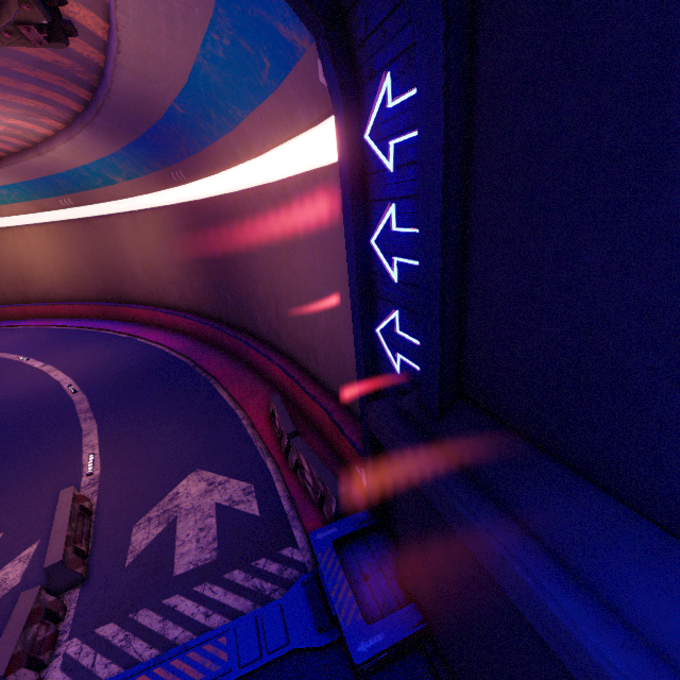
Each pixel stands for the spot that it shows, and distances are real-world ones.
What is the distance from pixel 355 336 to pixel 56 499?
10072mm

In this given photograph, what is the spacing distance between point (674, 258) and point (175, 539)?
988 centimetres

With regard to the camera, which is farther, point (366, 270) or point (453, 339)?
point (366, 270)

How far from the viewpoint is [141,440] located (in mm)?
11852

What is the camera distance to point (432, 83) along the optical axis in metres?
2.99

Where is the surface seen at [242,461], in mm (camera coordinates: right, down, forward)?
(-2955, 3698, 10336)

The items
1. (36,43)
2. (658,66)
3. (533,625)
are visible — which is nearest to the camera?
(658,66)

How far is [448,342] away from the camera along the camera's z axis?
3.82m

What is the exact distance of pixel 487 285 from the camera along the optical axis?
331 centimetres

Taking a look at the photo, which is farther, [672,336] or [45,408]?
[45,408]

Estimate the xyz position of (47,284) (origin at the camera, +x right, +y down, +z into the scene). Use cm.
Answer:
(-2486, -474, 2888)

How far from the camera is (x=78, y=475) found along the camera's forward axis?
10477mm

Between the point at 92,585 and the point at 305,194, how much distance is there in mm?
9997

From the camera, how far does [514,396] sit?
10.8ft

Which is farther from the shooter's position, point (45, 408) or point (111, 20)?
point (45, 408)

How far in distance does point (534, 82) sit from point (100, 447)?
1446 cm

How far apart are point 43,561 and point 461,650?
913cm

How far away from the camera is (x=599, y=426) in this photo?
2.58 m

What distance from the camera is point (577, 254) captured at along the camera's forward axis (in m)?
2.45

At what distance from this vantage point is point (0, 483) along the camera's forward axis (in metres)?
10.5

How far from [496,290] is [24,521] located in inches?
494

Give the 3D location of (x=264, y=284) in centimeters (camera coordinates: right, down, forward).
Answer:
(-301, -221, 1347)

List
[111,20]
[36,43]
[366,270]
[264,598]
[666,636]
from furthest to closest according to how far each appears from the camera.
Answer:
[111,20]
[36,43]
[264,598]
[366,270]
[666,636]
